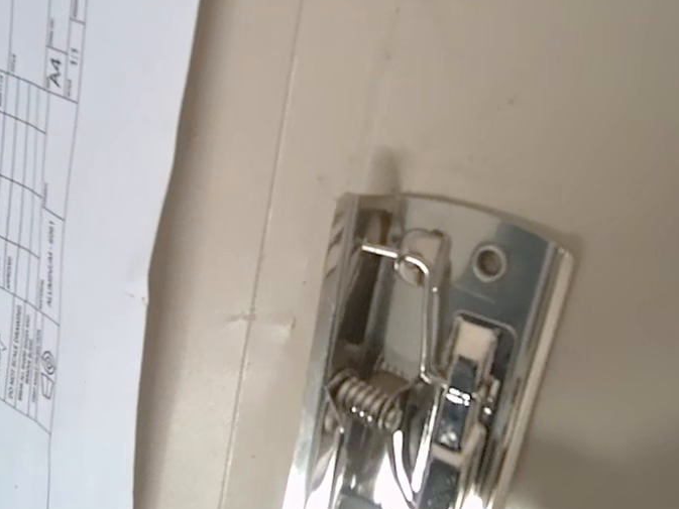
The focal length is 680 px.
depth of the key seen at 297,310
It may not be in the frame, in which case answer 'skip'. skip
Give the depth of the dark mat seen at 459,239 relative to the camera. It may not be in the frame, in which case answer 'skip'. skip
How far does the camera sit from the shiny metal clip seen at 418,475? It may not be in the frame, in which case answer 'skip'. 0.119 metres
